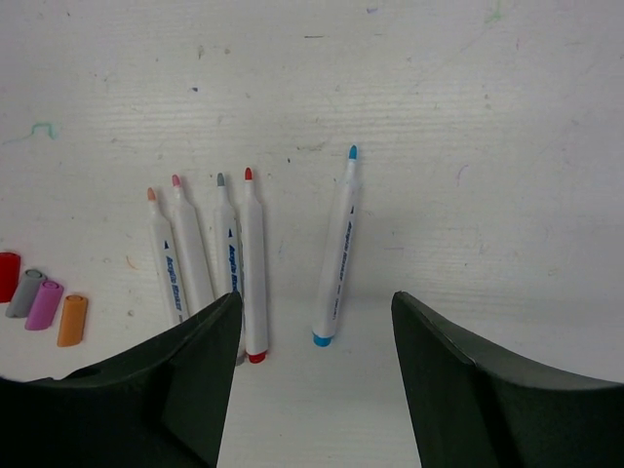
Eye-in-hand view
> Give me the side offset to the white pen at (345, 199), measured from the fingertips. Report lengths in cm.
About 1.5 cm to the right.
> Tell me how much farther the gripper must advance to line up with the orange cap at (74, 306). Report lengths in cm.
3.5 cm in the pointing direction.
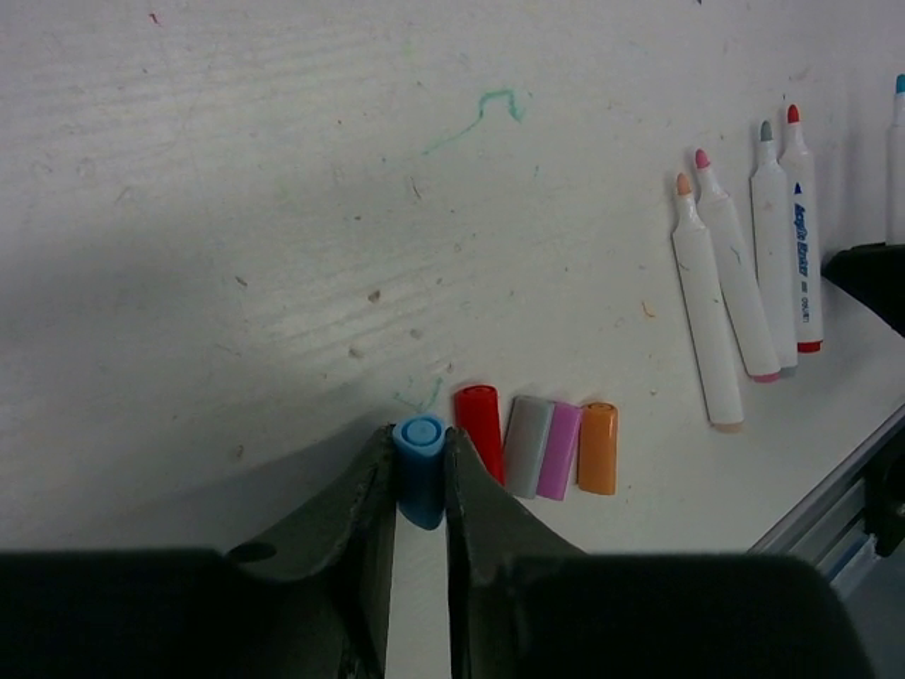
> Give me the side offset to the red cap at (475, 402), measured from the fingertips. Report lengths in cm.
About 1.2 cm to the right.
> Tell me how much farther the gripper must advance to line up with the red cap at (475, 402). Report lengths in cm.
1.3 cm in the pointing direction.
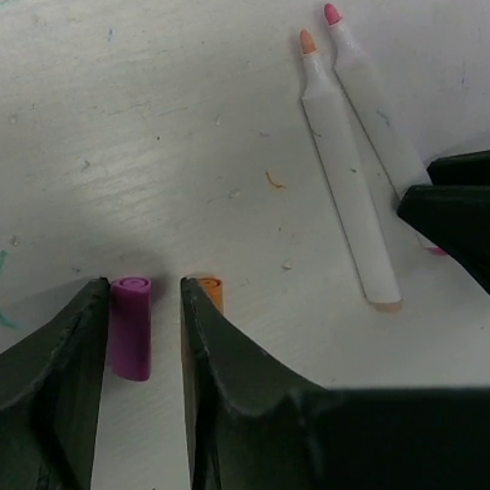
> Give me the side offset to the purple cap at (128, 318), measured from the fingertips. Report lengths in cm.
About 0.7 cm to the left.
